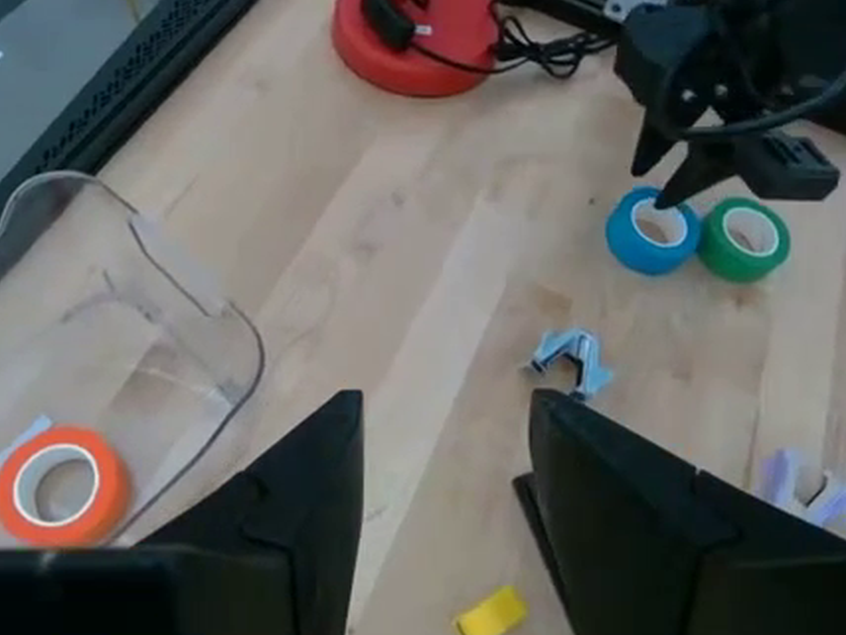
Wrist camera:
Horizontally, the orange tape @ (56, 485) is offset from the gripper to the left.
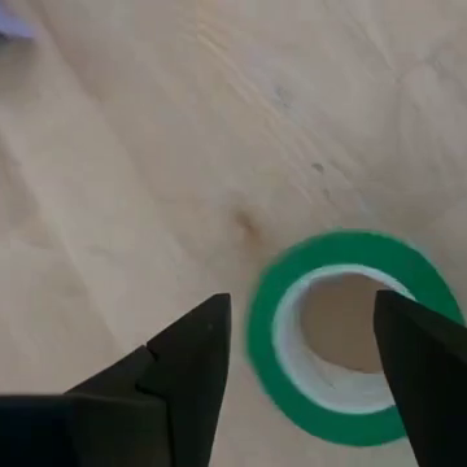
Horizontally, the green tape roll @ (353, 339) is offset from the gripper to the right.
